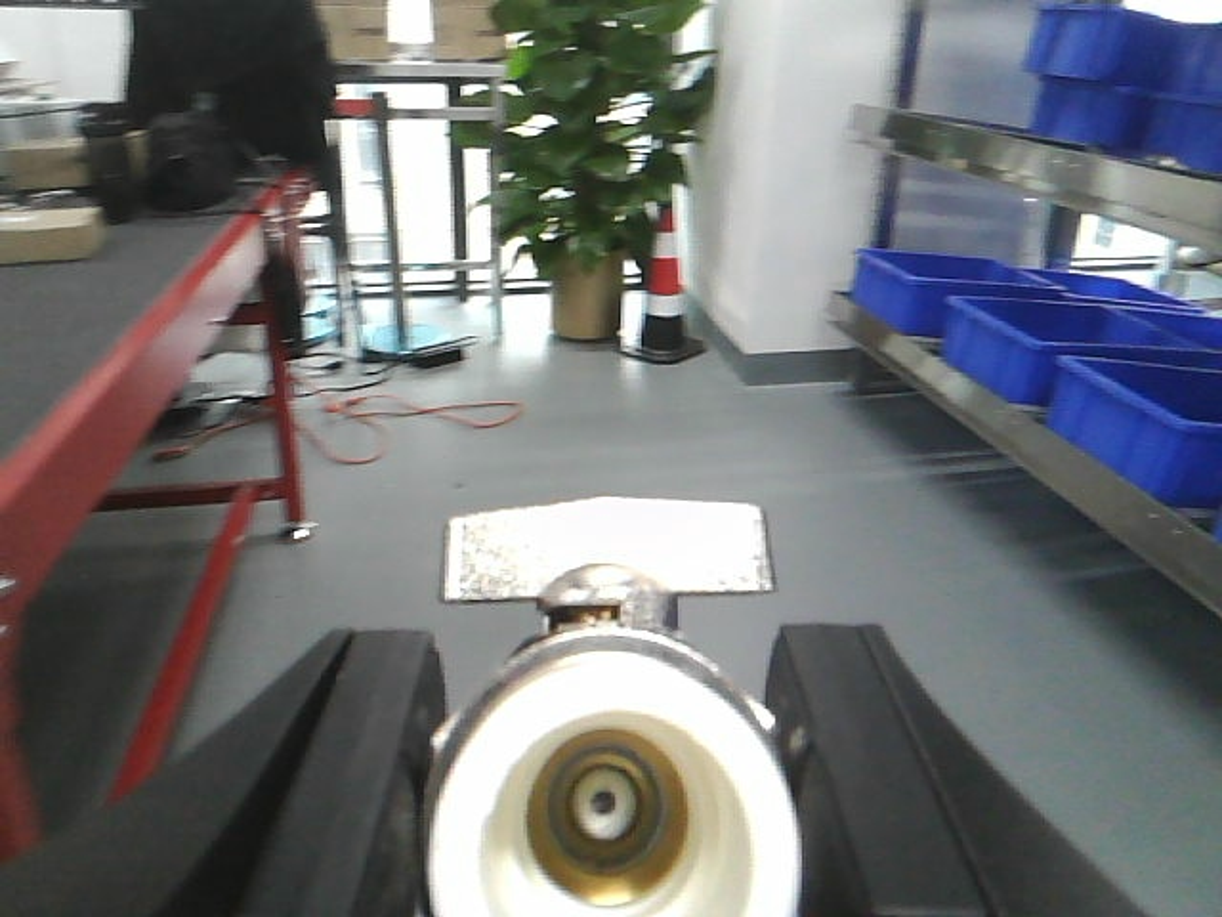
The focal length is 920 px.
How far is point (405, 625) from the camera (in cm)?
188.3
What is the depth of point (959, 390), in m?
2.241
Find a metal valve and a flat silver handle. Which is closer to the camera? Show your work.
Metal valve: pixel (611, 810), depth: about 10.6 cm
Flat silver handle: pixel (606, 549), depth: about 26.0 cm
Comparison: 10.6 < 26.0
Answer: metal valve
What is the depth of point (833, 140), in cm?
282.6
